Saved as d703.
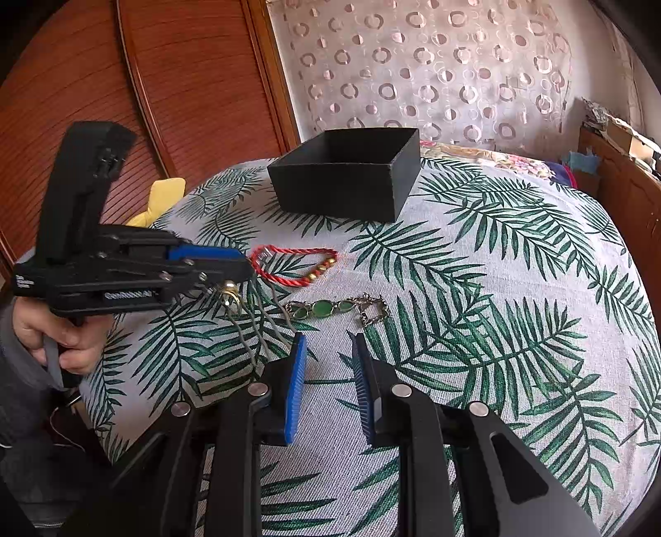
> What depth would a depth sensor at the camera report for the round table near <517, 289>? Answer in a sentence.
The distance between the lens and the round table near <517, 289> is 13.9 centimeters.
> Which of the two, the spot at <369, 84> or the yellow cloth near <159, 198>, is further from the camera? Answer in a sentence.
Looking at the spot at <369, 84> and the yellow cloth near <159, 198>, the one further back is the spot at <369, 84>.
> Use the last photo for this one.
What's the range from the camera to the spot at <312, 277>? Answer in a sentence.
The spot at <312, 277> sits 18.6 centimeters from the camera.
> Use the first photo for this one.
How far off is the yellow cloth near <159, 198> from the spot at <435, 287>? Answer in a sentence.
The spot at <435, 287> and the yellow cloth near <159, 198> are 68.9 centimeters apart.
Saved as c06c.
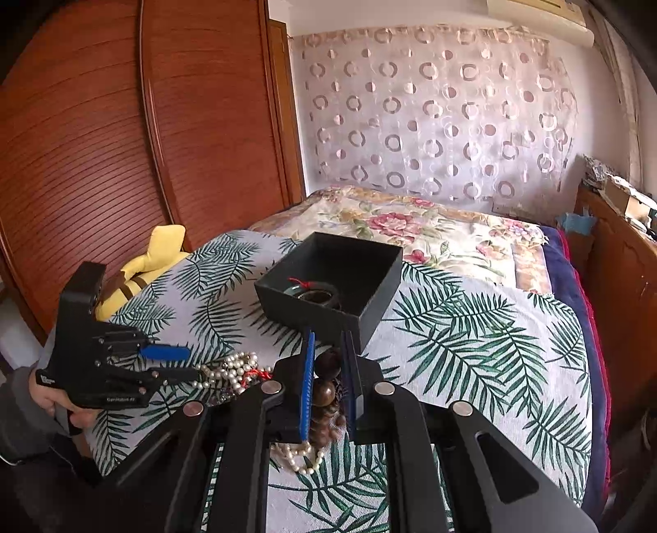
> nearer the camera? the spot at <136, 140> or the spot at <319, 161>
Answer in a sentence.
Comparing the spot at <136, 140> and the spot at <319, 161>, the smaller distance from the camera belongs to the spot at <136, 140>.
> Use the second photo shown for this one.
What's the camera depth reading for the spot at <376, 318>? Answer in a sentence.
The distance between the camera and the spot at <376, 318> comes out to 25.5 centimeters.
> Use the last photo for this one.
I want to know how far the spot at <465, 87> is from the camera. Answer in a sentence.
The camera is separated from the spot at <465, 87> by 123.2 centimeters.
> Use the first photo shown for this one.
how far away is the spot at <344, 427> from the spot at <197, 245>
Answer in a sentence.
Taking depth into account, the spot at <197, 245> and the spot at <344, 427> are 16.2 centimeters apart.
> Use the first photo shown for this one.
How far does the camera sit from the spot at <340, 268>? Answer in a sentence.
The spot at <340, 268> is at a depth of 18.8 centimeters.
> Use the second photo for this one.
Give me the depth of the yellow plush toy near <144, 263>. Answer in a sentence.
The distance between the lens and the yellow plush toy near <144, 263> is 56.8 centimeters.
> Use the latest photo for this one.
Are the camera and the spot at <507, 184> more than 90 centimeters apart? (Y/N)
Y
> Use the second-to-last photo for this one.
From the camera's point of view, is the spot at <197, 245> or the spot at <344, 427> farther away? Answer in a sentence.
Of the spot at <344, 427> and the spot at <197, 245>, the one with the larger depth is the spot at <197, 245>.
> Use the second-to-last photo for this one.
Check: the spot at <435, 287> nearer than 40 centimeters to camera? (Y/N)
Y
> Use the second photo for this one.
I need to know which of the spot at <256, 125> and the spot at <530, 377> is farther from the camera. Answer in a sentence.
Of the spot at <256, 125> and the spot at <530, 377>, the one farther from the camera is the spot at <256, 125>.
